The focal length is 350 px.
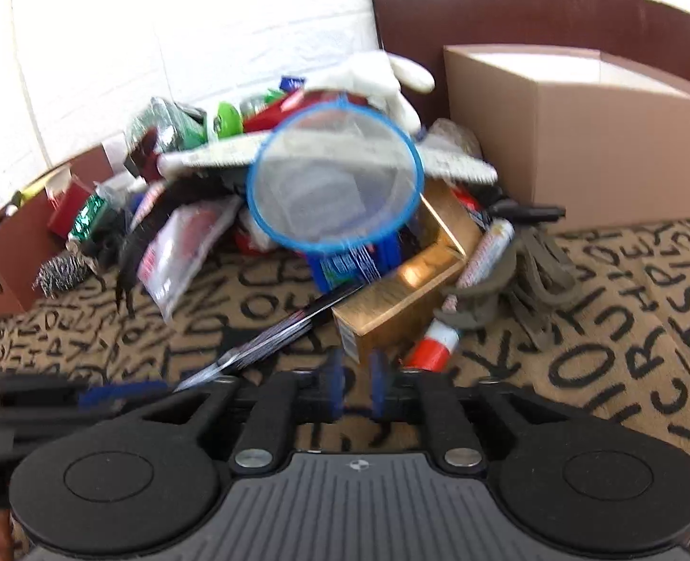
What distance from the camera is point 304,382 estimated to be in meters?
0.096

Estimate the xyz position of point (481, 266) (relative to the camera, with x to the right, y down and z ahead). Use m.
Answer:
(0.072, -0.007, 0.180)

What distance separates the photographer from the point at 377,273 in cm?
22.9

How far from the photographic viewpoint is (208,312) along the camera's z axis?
246 mm

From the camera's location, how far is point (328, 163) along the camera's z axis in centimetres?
18.7

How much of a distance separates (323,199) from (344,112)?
6.1cm

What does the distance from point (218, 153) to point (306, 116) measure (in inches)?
2.89

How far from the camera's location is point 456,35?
38.7 centimetres

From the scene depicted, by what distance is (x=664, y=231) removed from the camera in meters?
0.212

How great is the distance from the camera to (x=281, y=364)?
19.8 cm

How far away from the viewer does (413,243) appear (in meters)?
0.226

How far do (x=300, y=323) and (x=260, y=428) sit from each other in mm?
141

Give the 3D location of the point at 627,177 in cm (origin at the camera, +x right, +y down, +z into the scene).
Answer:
(21.4, -7.7, 20.0)

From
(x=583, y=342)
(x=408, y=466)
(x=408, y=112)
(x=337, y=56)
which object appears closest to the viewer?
(x=408, y=466)

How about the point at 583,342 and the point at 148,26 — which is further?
the point at 148,26

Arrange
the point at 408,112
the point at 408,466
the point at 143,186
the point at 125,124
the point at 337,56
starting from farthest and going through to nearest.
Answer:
the point at 125,124, the point at 337,56, the point at 143,186, the point at 408,112, the point at 408,466

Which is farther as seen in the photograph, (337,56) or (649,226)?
(337,56)

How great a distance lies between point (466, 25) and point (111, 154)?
60.9 centimetres

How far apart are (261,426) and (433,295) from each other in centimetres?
14.1

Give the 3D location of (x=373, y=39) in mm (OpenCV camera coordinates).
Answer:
(36, -334, 414)

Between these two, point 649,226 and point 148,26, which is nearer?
point 649,226

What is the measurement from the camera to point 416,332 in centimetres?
20.0

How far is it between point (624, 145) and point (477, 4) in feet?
1.079
